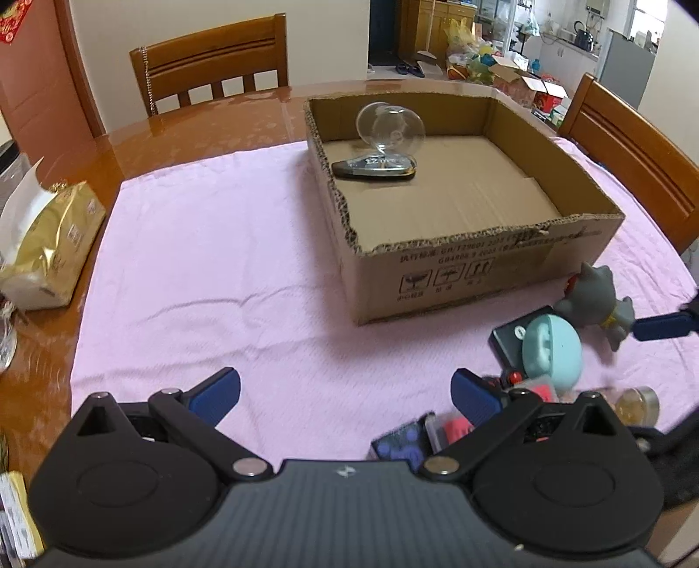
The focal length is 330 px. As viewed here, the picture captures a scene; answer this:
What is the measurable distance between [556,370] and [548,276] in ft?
0.329

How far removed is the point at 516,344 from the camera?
0.211 metres

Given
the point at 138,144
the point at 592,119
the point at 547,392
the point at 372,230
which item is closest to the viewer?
the point at 547,392

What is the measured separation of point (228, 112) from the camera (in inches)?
17.72

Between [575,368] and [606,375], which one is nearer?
[575,368]

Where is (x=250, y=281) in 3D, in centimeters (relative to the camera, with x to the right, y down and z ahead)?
(-7.5, -1.0, 25.2)

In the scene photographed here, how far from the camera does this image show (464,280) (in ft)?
0.700

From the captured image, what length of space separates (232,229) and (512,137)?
1.127 feet

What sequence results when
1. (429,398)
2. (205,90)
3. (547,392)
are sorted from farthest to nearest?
(205,90), (429,398), (547,392)

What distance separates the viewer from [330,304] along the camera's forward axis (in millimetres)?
241

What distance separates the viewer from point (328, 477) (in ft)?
0.185

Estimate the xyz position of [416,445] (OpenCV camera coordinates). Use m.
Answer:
(0.038, 0.080, 0.157)

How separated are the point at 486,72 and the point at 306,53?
81.33 inches

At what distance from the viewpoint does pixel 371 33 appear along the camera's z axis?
2.896 meters

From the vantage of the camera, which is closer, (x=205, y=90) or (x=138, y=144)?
(x=138, y=144)

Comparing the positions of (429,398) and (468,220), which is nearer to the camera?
(429,398)

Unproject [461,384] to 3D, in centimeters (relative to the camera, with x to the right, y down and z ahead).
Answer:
(4.8, 3.7, 12.4)

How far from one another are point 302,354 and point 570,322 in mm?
219

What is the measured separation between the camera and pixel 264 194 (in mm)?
315

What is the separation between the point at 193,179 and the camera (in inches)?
13.18

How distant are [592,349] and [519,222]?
0.453 feet

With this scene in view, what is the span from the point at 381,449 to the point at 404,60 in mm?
4146

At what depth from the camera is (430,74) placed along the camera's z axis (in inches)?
110.79
